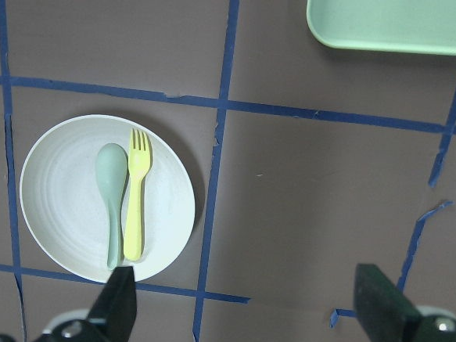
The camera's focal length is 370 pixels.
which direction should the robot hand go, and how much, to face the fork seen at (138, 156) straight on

Left: 103 millimetres, then up: 20 millimetres.

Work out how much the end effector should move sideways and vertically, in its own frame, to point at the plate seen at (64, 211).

Left: 198 millimetres, then down: 47 millimetres.

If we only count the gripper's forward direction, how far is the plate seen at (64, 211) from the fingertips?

Around 265 millimetres.

